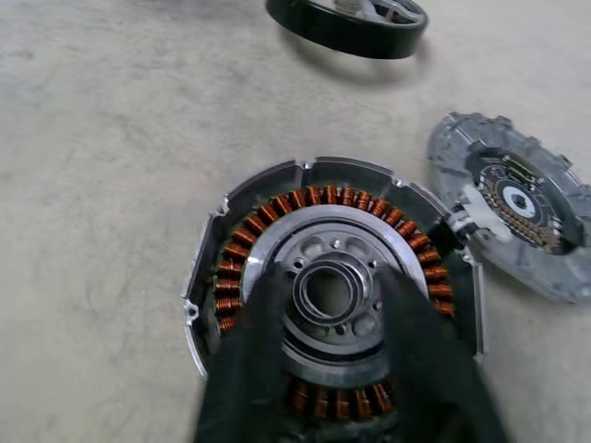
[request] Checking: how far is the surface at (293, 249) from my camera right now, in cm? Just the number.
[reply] 10.9
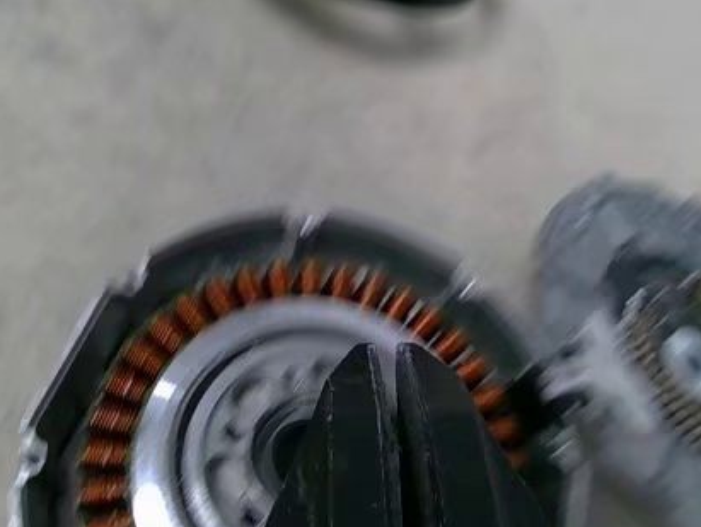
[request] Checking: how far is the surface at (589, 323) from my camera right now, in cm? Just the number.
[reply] 13.7
